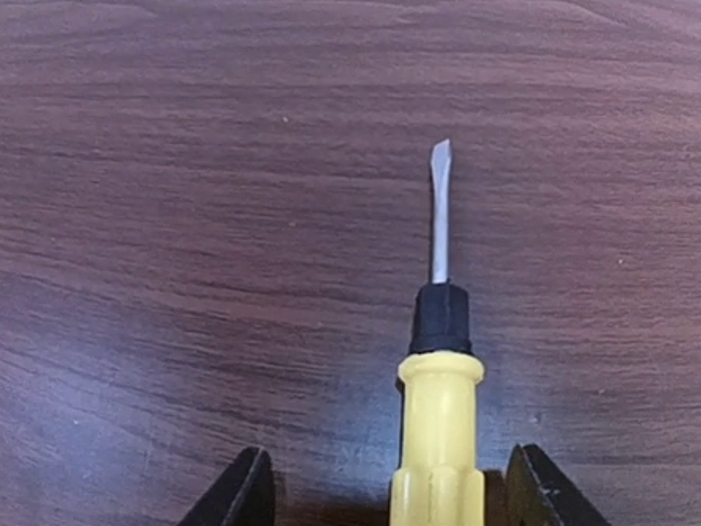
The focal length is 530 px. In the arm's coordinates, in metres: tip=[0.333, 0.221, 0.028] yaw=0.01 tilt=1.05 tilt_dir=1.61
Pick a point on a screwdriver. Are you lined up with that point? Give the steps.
Screwdriver: pixel (438, 484)
Spot straight below the gripper: (390, 475)
Error right in the image ≈ 0.009 m
Error up in the image ≈ -0.003 m
Image right, in the arm's axes = (cos(yaw), sin(yaw)) = (cos(0.01), sin(0.01)) = (1.000, 0.010)
Image up, in the arm's axes = (-sin(yaw), cos(yaw)) = (-0.010, 1.000)
Move = error right · image right + error up · image up = 0.009 · (1.000, 0.010) + (-0.003) · (-0.010, 1.000) = (0.009, -0.003) m
New position = tip + move = (0.333, 0.221) + (0.009, -0.003) = (0.342, 0.218) m
Length of the move = √(0.009² + (-0.003)²) = 0.009 m
Lined up (within 0.02 m)? 0.009 < 0.02, so yes
